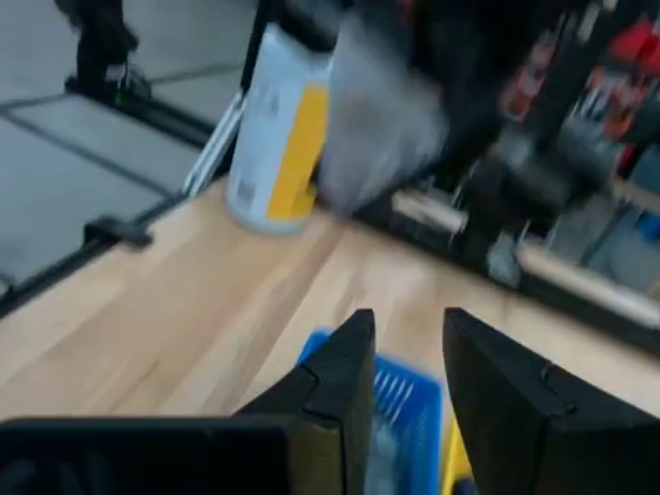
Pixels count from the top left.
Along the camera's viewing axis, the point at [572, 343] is 22.2 inches out.
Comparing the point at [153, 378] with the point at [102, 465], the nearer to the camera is the point at [102, 465].
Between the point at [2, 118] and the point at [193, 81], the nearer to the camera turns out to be the point at [2, 118].
